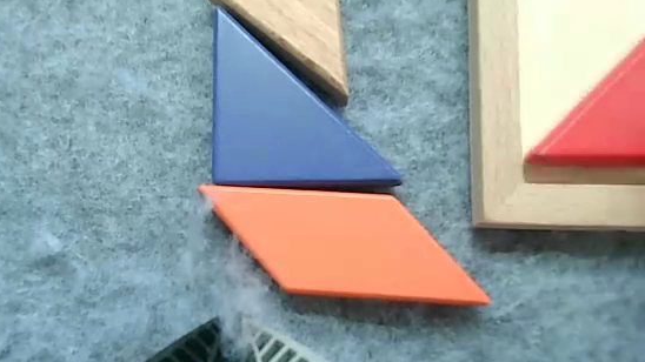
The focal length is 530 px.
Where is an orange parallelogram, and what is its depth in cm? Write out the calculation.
Location: (346, 246)
Opposite edges: (340, 296), (347, 193)
Size in the image = √((347 - 340)² + (296 - 193)²) = 103 px
Actual size ≈ 2.5 cm
Depth = focal length × actual size / size in the image = 530 × 2.5 / 103 = 12.9 cm
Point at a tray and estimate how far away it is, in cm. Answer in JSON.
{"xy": [492, 99], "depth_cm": 12.9}
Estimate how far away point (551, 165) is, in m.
0.13
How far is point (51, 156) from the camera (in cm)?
14.2
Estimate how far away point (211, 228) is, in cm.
13.6
